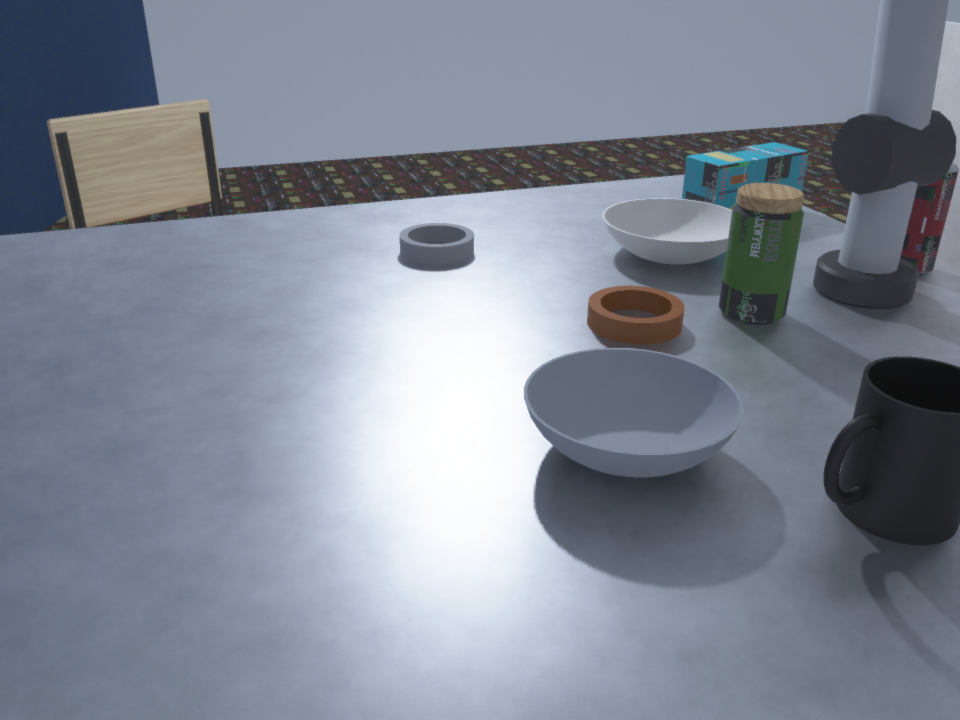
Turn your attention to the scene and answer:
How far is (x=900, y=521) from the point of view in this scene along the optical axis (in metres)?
0.593

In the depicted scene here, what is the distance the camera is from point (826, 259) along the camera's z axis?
1.008 metres

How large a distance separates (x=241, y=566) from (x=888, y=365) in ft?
1.567

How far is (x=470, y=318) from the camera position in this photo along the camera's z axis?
0.938m

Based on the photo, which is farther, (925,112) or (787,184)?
(787,184)

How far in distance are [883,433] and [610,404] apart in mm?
234

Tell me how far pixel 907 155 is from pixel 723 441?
460 millimetres

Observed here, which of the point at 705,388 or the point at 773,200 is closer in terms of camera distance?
the point at 705,388

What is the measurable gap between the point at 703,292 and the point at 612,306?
129mm

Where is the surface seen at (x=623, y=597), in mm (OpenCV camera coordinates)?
(92, 152, 550)

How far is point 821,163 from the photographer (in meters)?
5.194

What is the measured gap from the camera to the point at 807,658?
1.658ft

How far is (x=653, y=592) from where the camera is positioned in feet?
1.820

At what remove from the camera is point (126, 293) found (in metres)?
0.996

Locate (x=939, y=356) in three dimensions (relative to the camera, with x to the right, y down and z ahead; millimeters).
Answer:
(460, -4, 861)

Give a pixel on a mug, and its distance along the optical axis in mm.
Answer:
(901, 452), 574 mm

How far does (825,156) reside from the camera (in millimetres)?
5352

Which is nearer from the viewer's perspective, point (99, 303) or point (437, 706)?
point (437, 706)
